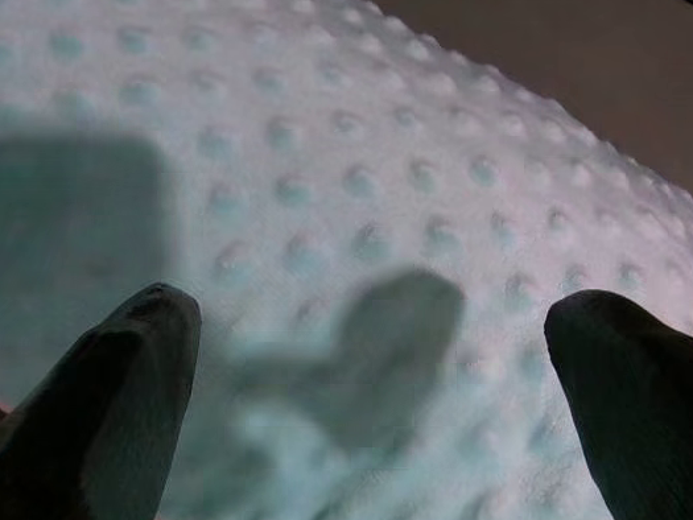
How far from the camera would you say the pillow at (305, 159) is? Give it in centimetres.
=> Around 13.8 centimetres
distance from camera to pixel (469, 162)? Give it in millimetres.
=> Around 146 millimetres
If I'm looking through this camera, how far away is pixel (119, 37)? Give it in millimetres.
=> Around 141 millimetres
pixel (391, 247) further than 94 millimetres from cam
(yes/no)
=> Yes
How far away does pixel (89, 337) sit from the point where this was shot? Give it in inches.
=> Around 3.0 inches
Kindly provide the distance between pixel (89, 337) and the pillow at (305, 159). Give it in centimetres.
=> Around 7.7 centimetres
